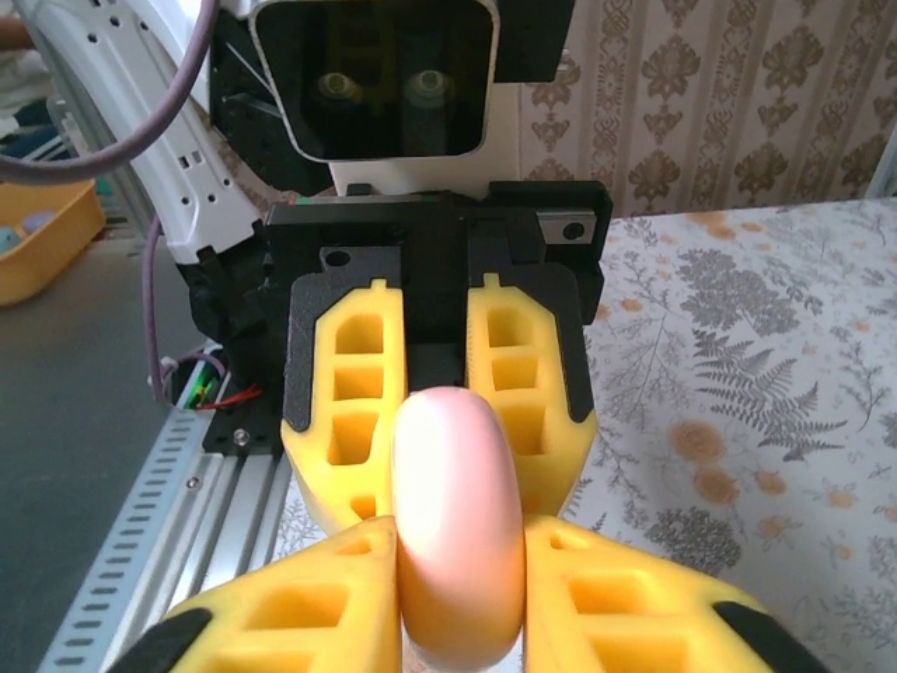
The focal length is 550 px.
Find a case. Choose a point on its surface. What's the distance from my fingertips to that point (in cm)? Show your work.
Where the fingertips would meet: pixel (459, 544), depth: about 9.3 cm
Case: pixel (456, 533), depth: about 7.6 cm
Forward = object depth - fingertip depth = 7.6 - 9.3 = -1.7 cm
Right of the fingertips: about -0.1 cm
Down from the fingertips: about -0.8 cm
Total distance = sqrt(forward^2 + right^2 + down^2) = sqrt((-1.7)^2 + (-0.1)^2 + (-0.8)^2) = 1.9 cm
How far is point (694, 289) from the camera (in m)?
0.57
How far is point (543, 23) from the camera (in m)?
0.11
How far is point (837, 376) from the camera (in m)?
0.46
